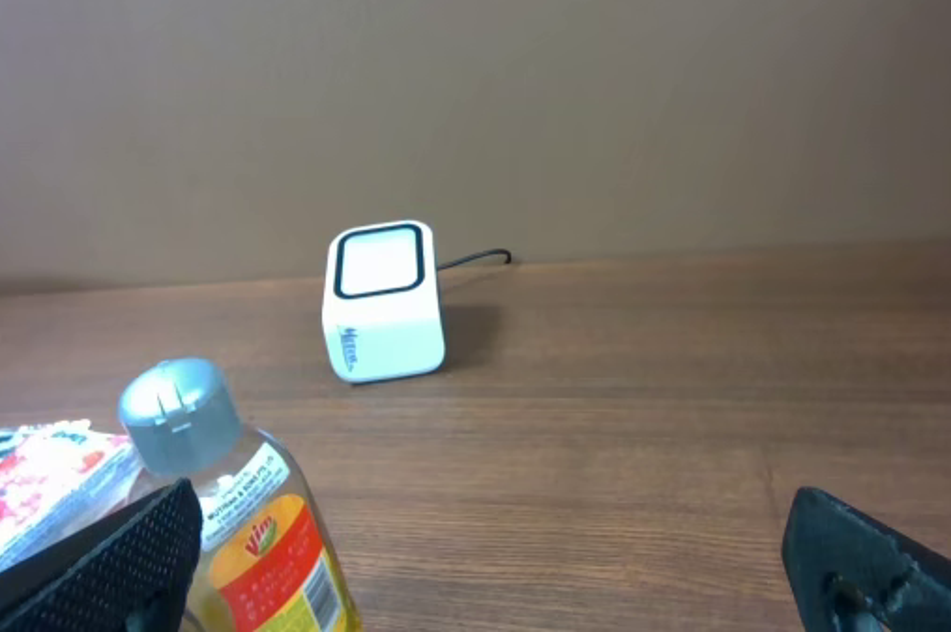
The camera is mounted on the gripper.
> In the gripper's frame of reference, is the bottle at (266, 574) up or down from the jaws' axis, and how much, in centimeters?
Down by 9.6 cm
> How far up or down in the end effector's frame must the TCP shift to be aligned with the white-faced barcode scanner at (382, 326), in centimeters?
Down by 13.9 cm
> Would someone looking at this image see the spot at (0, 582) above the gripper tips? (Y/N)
N
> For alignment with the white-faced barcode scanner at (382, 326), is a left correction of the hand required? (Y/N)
Y
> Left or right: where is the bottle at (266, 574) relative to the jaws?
Left
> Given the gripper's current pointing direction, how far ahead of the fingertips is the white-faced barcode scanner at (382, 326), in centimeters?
Approx. 33.0 cm
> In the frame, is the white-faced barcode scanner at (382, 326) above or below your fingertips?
Above
